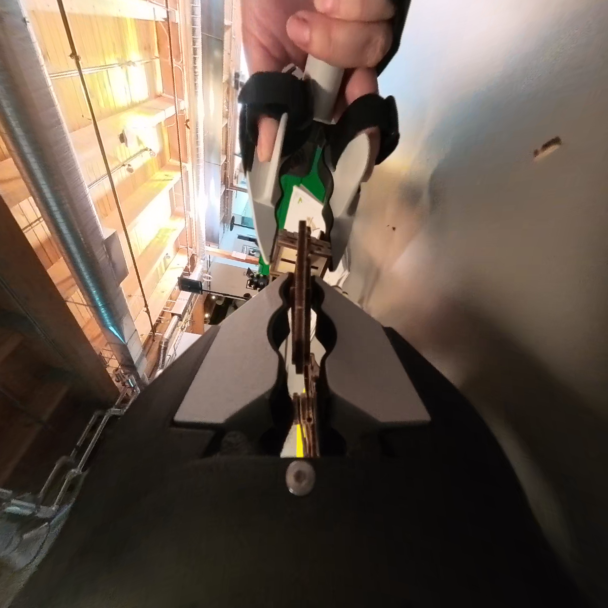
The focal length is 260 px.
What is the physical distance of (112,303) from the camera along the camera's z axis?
128.86 inches

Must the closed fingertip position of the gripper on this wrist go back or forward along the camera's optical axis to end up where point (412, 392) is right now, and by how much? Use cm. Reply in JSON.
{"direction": "back", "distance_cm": 8.1}

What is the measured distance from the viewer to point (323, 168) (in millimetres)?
186

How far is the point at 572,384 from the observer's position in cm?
6.6

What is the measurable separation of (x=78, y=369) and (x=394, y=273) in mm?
4798

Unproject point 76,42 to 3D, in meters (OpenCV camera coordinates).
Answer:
(-2.687, -3.084, 3.013)

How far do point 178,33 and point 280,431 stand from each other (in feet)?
21.653

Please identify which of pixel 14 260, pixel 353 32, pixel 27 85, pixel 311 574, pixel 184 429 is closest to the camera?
pixel 311 574

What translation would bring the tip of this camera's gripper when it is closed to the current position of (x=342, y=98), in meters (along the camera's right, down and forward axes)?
(0.024, -0.114, 0.008)

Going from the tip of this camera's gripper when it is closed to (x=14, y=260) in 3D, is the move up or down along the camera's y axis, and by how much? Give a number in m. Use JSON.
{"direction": "up", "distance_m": 0.371}

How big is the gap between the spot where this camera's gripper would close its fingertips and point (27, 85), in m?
2.898

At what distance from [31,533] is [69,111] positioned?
496.6 centimetres

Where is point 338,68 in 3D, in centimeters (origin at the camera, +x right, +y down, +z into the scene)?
(1.9, -13.0, 14.1)

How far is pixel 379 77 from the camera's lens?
0.290m

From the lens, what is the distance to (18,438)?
3026 mm

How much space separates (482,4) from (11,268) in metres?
3.434

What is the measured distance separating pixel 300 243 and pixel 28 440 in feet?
15.457

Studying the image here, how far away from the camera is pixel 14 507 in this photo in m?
2.662

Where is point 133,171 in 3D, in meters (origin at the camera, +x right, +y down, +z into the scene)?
(-2.891, -2.247, 4.324)

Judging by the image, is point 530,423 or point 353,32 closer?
point 530,423

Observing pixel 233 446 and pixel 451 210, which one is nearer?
pixel 233 446

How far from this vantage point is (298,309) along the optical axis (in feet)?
0.349

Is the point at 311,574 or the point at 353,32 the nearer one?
the point at 311,574

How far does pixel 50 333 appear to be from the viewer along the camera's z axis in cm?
296.8

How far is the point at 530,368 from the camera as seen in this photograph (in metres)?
0.077

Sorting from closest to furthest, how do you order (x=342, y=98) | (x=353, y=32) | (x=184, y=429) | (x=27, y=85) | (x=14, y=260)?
(x=184, y=429), (x=353, y=32), (x=342, y=98), (x=27, y=85), (x=14, y=260)

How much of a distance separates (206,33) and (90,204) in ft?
14.167
